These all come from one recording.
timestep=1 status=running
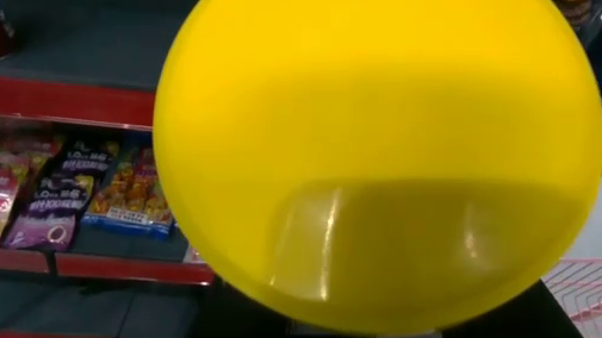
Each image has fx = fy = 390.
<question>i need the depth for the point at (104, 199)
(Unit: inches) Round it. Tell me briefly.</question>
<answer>Roughly 31 inches.</answer>
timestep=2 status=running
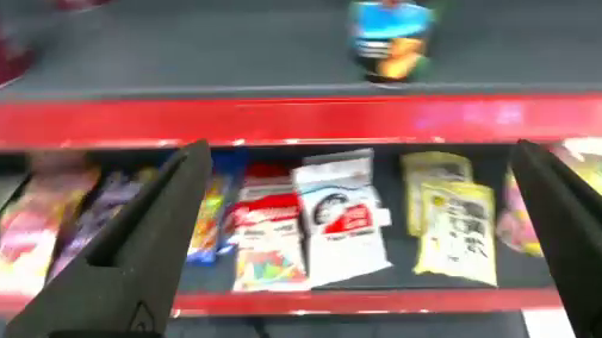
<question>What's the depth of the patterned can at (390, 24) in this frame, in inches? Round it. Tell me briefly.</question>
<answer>Maybe 11 inches.</answer>
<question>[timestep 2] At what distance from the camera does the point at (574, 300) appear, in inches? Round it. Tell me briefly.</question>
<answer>It's 3 inches away.</answer>
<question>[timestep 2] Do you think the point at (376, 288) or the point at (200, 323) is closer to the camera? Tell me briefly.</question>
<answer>The point at (376, 288), it seems.</answer>
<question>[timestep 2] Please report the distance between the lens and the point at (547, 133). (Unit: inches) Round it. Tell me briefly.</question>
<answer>About 13 inches from the camera.</answer>
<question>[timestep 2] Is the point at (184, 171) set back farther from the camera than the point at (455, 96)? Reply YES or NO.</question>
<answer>NO</answer>
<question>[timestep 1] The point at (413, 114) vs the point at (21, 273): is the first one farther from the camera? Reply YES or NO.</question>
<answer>NO</answer>
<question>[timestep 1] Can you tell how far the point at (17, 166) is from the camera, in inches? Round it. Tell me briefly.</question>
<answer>That's 32 inches.</answer>
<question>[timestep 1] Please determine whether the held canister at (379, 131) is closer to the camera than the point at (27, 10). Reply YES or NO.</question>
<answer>YES</answer>
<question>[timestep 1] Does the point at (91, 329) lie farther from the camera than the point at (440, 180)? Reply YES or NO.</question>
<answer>YES</answer>
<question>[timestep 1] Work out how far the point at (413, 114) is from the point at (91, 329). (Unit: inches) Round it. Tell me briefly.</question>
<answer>About 47 inches.</answer>
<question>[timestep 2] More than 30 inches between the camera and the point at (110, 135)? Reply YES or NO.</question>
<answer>NO</answer>
